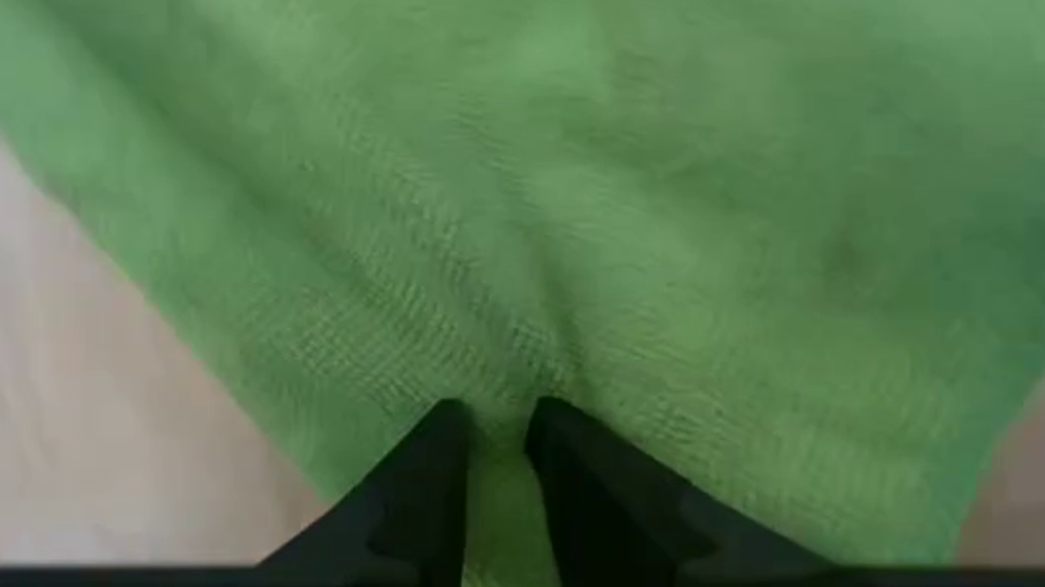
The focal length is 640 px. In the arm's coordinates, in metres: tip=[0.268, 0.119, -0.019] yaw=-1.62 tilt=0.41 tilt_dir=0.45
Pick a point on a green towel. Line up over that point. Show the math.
Green towel: at (494, 403)
Where the gripper would land: (521, 430)
Error right in the picture ≈ -0.004 m
Error up in the picture ≈ 0.005 m
Picture right, in the arm's axes = (cos(yaw), sin(yaw)) = (cos(-1.62), sin(-1.62)) = (-0.049, -0.999)
Picture up, in the arm's axes = (-sin(yaw), cos(yaw)) = (0.999, -0.049)
Move = error right × picture right + error up × picture up = -0.004 × (-0.049, -0.999) + 0.005 × (0.999, -0.049) = (0.005, 0.004) m
Goal = tip + move = (0.268, 0.119) + (0.005, 0.004) = (0.273, 0.123) m
Distance to move = √(0.005² + 0.004²) = 0.006 m
Already lined up (within 0.02 m)? 0.006 < 0.02, so yes
